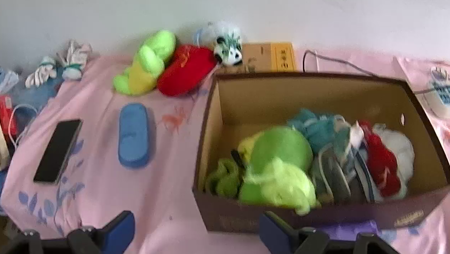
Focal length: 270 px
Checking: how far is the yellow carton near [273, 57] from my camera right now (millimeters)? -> 558 millimeters, roughly.
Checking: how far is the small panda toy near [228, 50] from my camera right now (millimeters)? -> Around 541 millimeters.
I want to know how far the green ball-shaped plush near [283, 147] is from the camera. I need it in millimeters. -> That's 293 millimeters.
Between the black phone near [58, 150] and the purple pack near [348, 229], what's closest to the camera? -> Pretty sure it's the purple pack.
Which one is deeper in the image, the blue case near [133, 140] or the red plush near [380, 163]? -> The blue case is more distant.
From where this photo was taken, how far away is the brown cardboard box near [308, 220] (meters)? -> Close to 0.252 meters.
